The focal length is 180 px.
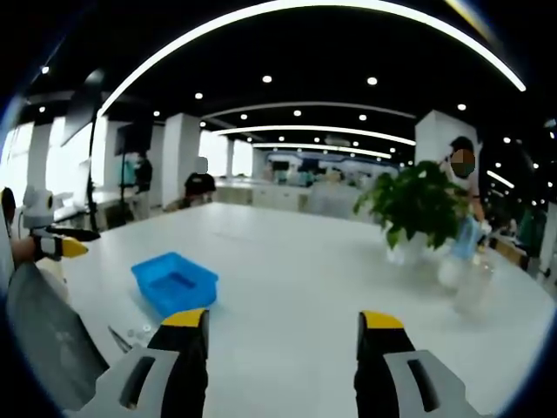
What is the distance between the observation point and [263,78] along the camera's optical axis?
237.7cm

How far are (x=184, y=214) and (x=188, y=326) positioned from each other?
3.231ft

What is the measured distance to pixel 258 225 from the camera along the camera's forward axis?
0.834 m

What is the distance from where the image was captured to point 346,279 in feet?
1.399

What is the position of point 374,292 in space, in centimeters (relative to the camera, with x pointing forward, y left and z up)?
(37.0, -21.8, -16.3)

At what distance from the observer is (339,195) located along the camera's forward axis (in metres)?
1.650

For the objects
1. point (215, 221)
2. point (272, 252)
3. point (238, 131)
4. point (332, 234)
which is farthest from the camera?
point (238, 131)

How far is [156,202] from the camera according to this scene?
12.228 feet

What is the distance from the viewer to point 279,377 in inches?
6.85

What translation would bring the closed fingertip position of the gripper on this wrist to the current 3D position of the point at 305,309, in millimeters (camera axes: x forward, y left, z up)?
(192, -42, -102)

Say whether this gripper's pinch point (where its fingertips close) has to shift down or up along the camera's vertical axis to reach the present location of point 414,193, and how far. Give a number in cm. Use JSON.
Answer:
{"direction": "up", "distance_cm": 13.7}

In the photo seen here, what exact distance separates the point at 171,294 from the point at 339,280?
383 millimetres

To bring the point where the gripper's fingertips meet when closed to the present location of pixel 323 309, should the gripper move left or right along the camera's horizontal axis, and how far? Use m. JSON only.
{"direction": "right", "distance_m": 0.076}

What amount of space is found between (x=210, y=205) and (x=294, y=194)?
1759 millimetres

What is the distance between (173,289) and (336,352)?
330 millimetres

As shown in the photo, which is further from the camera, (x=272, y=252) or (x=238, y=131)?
(x=238, y=131)

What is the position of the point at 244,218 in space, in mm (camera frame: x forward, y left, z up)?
(950, 195, 22)

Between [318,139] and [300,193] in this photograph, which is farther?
[318,139]

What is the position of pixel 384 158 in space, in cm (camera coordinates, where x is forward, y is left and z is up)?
(441.5, -291.6, 182.8)

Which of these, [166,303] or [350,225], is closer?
[166,303]

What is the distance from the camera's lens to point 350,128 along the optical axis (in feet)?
13.394

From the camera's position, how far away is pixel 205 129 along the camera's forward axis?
443.1 cm

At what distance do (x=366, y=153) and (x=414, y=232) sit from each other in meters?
4.914

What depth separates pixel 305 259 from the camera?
53.1 centimetres

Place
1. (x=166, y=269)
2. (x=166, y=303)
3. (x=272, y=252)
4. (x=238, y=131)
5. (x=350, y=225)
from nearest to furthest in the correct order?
(x=166, y=303) < (x=166, y=269) < (x=272, y=252) < (x=350, y=225) < (x=238, y=131)

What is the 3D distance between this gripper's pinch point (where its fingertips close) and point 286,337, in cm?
17.0

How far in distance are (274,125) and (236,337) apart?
513.1 cm
